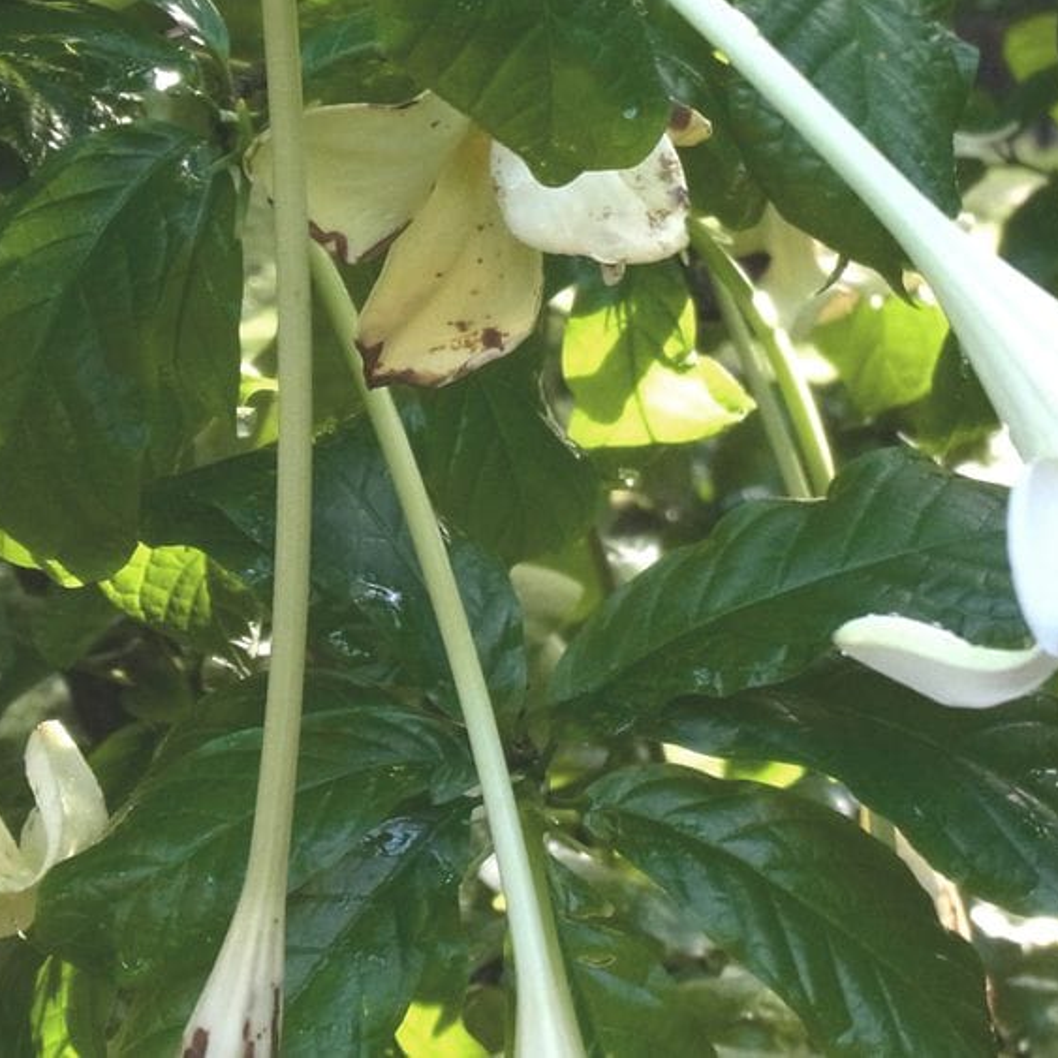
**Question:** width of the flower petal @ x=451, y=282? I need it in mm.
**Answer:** 30 millimeters.

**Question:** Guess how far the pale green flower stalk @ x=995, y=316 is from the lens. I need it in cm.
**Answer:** 51.7 centimeters.

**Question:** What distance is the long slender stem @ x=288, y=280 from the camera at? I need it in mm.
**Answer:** 585 millimeters.

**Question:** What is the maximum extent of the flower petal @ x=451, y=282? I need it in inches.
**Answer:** 1.9 inches.

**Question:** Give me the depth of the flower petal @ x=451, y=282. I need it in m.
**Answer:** 0.664 meters.

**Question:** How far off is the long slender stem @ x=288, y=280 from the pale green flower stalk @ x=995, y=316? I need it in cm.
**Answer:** 12.9 centimeters.

